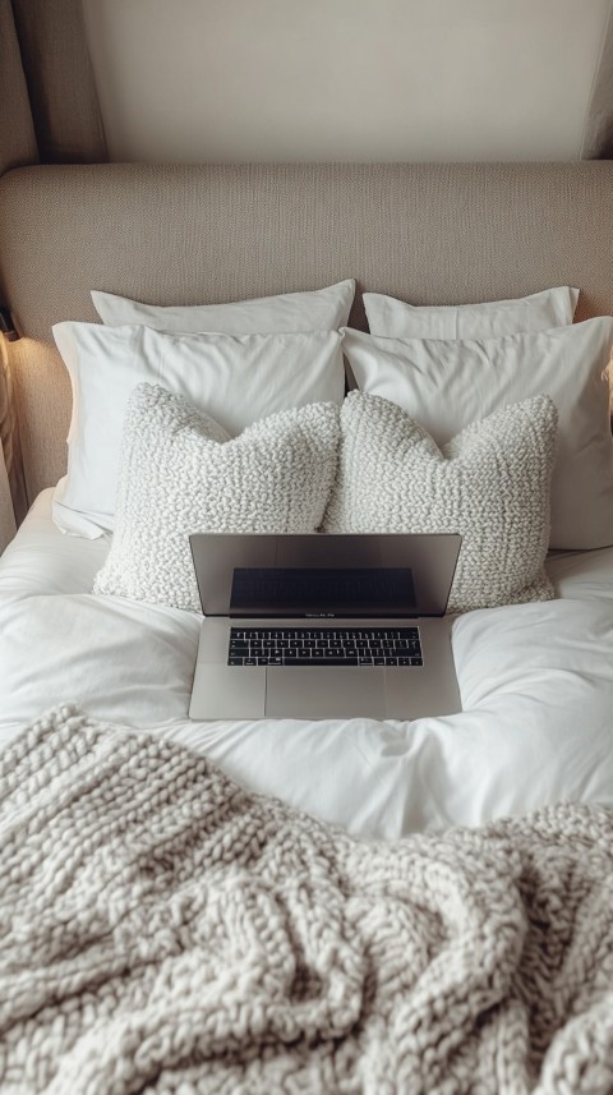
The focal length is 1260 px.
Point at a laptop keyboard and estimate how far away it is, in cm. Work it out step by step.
Location: (325, 645)
Opposite edges: (230, 645), (419, 645)
Size in pixels = 419 - 230 = 189 px
Real size ≈ 27.6 cm
Distance = focal length × real size / size in pixels = 1260 × 27.6 / 189 = 184.0 cm
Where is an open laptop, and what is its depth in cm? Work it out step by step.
Location: (325, 625)
Opposite edges: (202, 627), (450, 625)
Size in pixels = √((450 - 202)² + (627 - 625)²) = 248 px
Real size ≈ 35.6 cm
Distance = focal length × real size / size in pixels = 1260 × 35.6 / 248 = 180.9 cm
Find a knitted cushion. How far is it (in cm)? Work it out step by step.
Location: (208, 487)
Opposite edges: (96, 576), (336, 421)
Size in pixels = √((336 - 96)² + (576 - 421)²) = 286 px
Real size ≈ 43.6 cm
Distance = focal length × real size / size in pixels = 1260 × 43.6 / 286 = 192.1 cm
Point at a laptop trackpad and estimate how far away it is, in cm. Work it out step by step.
Location: (325, 693)
Opposite edges: (266, 693), (383, 693)
Size in pixels = 383 - 266 = 117 px
Real size ≈ 16.5 cm
Distance = focal length × real size / size in pixels = 1260 × 16.5 / 117 = 177.7 cm
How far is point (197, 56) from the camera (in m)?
2.329
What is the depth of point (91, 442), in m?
2.167
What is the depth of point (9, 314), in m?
2.332
